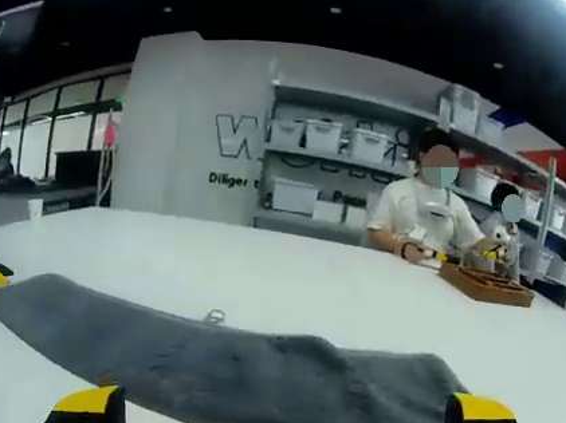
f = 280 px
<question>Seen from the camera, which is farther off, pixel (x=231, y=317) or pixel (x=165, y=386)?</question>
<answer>pixel (x=231, y=317)</answer>
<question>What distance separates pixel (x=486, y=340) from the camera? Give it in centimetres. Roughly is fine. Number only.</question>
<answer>44</answer>
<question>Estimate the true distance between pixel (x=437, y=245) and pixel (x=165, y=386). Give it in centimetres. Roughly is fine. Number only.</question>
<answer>134</answer>
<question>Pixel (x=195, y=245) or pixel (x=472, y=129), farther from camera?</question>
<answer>pixel (x=472, y=129)</answer>
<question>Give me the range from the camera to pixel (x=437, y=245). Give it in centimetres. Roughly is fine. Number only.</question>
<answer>124</answer>
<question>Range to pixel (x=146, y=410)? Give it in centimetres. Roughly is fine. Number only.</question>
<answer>19</answer>
